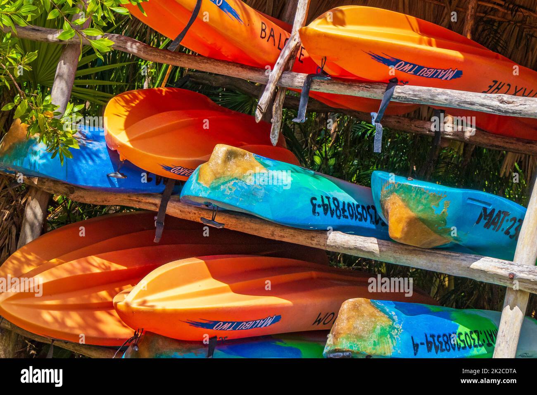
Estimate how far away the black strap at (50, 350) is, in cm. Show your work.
Edge pixels: (53, 340), (47, 358)
Physical size ≈ 11.7 cm
Size in the image = √((53 − 47)² + (358 − 340)²) = 19 px
Focal length ≈ 570 px
Distance = focal length × physical size ÷ size in the image = 570 × 11.7 ÷ 19 = 351.0 cm
